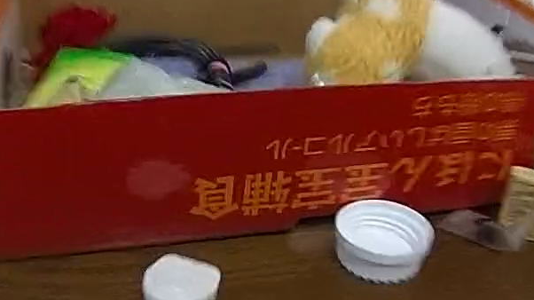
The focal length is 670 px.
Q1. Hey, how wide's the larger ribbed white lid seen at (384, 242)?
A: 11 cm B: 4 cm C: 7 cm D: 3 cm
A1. B

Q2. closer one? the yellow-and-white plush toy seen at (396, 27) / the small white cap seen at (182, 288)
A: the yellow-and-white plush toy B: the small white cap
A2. B

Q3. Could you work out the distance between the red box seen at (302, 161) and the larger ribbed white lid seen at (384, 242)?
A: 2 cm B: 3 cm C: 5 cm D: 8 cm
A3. C

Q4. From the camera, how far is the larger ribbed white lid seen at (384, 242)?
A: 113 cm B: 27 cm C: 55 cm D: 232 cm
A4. B

